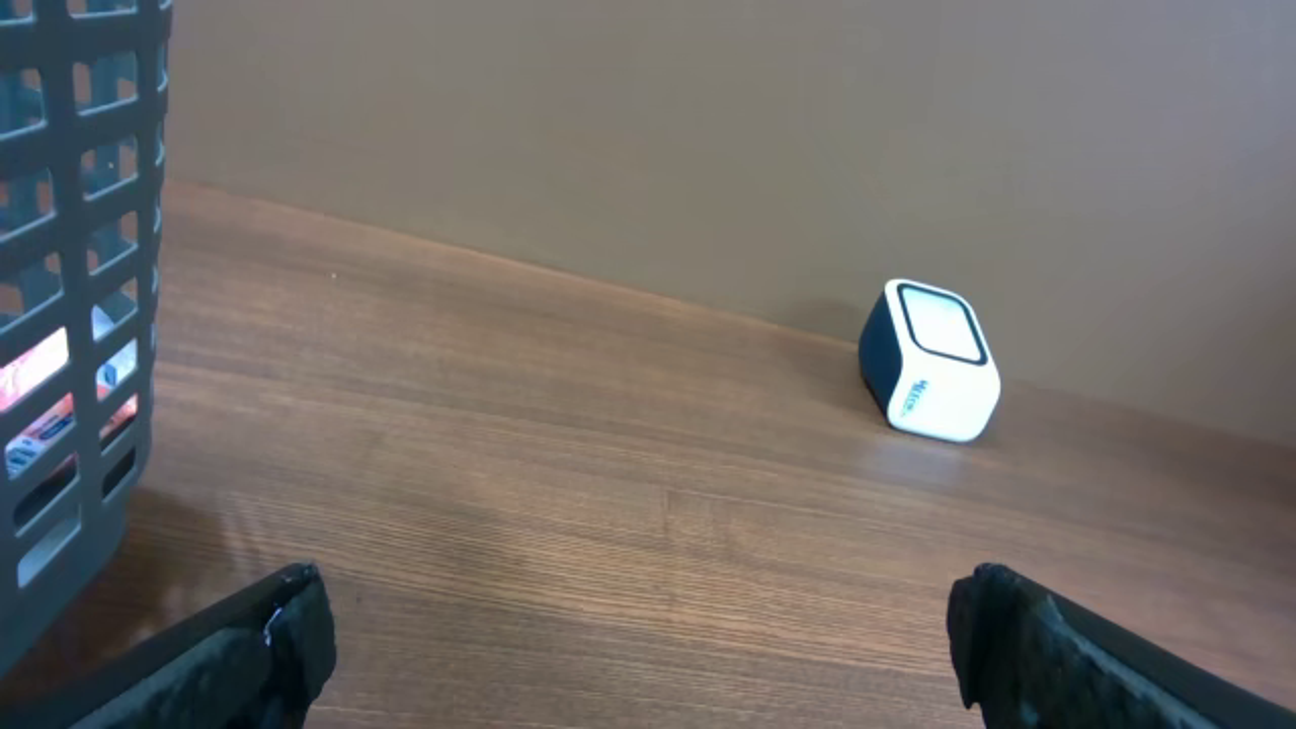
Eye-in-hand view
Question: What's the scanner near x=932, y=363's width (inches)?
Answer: about 4.7 in

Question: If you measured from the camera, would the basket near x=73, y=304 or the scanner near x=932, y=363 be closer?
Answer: the basket

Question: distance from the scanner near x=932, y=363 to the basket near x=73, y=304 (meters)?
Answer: about 0.504 m

